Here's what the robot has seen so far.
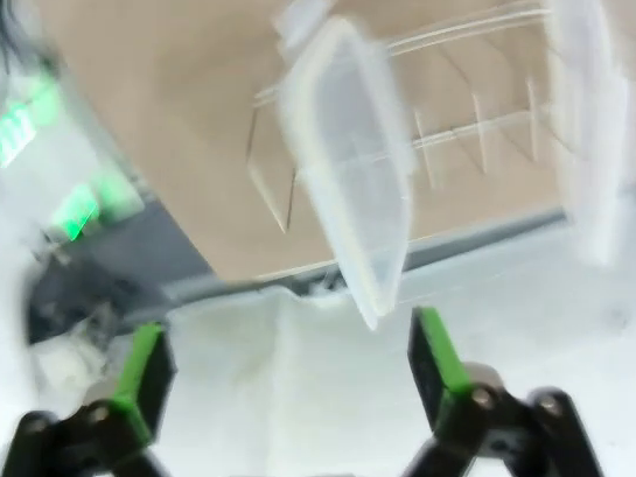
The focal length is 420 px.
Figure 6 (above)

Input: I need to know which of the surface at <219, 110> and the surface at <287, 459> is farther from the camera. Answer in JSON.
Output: {"result": "surface at <287, 459>"}
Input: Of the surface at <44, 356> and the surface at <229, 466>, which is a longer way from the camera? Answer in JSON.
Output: {"result": "surface at <44, 356>"}
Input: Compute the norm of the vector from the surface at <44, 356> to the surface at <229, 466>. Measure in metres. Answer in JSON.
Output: {"result_m": 0.96}
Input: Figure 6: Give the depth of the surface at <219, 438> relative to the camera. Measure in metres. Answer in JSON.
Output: {"result_m": 1.38}
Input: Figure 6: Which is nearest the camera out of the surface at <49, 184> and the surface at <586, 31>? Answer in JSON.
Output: {"result": "surface at <586, 31>"}
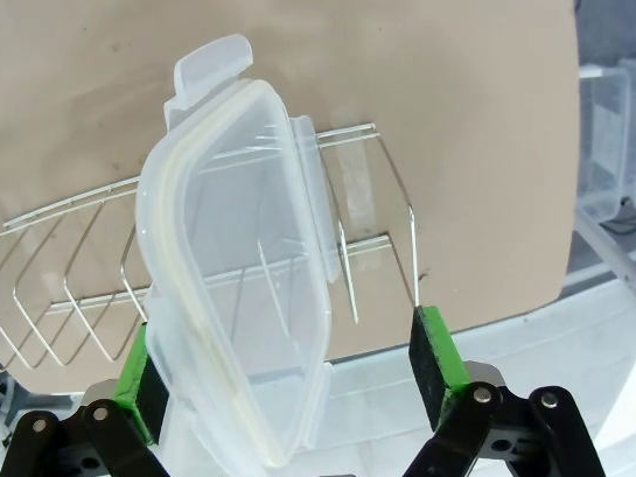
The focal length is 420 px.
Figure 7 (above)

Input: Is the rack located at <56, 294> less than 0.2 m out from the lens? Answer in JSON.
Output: {"result": false}
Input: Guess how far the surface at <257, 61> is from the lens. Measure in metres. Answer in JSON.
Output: {"result_m": 0.24}
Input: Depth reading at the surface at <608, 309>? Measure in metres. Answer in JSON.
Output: {"result_m": 1.48}
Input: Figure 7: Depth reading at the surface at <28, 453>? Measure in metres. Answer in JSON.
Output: {"result_m": 0.08}
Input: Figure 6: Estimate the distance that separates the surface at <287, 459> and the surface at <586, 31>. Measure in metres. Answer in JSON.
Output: {"result_m": 1.39}
